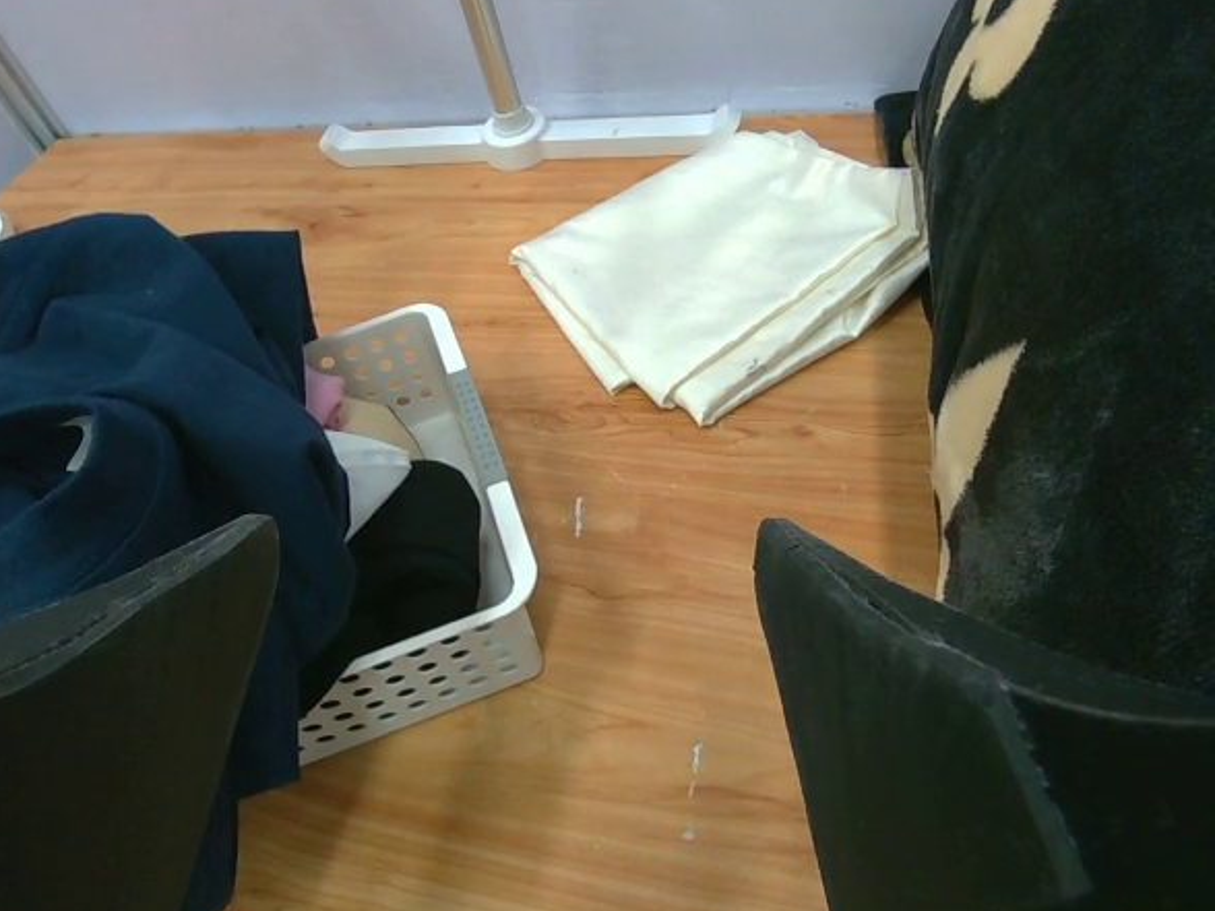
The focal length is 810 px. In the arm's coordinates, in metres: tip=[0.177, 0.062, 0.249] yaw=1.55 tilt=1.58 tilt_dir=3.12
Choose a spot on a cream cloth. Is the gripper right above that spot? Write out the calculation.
Cream cloth: at (753, 255)
Spot straight below the gripper: (644, 860)
Offset right in the picture ≈ 0.101 m
Offset up in the picture ≈ 0.352 m
Picture right, in the arm's axes = (cos(yaw), sin(yaw)) = (cos(1.55), sin(1.55)) = (0.021, 1.000)
Picture up, in the arm's axes = (-sin(yaw), cos(yaw)) = (-1.000, 0.021)
Move = offset right * picture right + offset up * picture up = 0.101 * (0.021, 1.000) + 0.352 * (-1.000, 0.021) = (-0.350, 0.108) m
New position = tip + move = (0.177, 0.062) + (-0.350, 0.108) = (-0.173, 0.170) m
Length of the move = sqrt((-0.350)^2 + 0.108^2) = 0.366 m
Lined up (within 0.02 m)? 0.366 >= 0.02, so no
